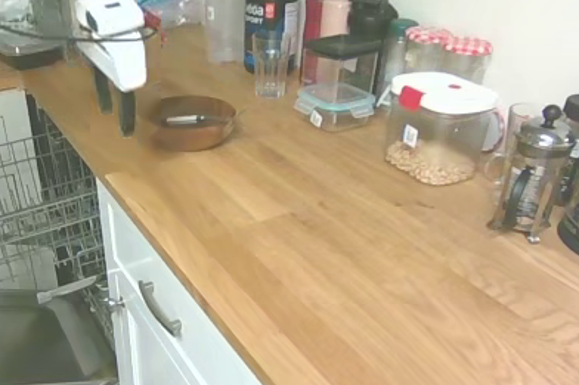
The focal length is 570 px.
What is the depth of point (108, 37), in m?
0.744
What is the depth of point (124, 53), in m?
0.750
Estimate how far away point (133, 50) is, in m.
0.755
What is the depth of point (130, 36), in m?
0.752
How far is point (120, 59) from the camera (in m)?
0.750
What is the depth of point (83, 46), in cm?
87.6
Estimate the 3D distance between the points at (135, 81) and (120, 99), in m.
0.060
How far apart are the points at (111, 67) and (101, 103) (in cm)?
14.8
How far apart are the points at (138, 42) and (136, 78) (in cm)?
4.9
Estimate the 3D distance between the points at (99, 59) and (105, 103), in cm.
11.7
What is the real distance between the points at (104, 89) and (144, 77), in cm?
15.8
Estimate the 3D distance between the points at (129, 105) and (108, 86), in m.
0.097
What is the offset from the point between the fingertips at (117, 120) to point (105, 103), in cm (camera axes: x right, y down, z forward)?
-2.2, -2.9, 2.1
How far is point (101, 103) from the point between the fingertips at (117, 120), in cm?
4.3
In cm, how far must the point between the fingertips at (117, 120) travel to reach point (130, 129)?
4.9
